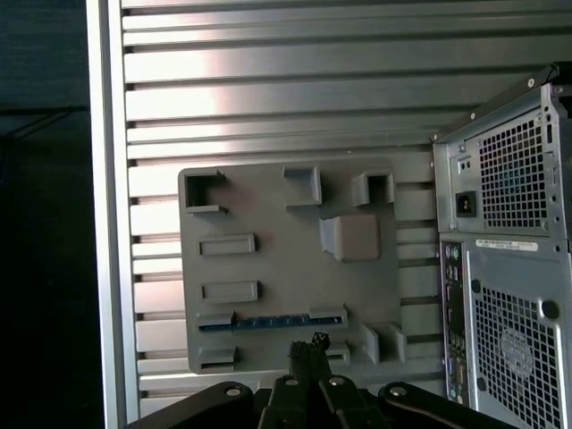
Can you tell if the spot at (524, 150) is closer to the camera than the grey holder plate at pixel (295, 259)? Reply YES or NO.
YES

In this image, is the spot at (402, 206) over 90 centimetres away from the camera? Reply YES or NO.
NO

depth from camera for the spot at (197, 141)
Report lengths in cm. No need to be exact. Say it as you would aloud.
thirty-seven centimetres

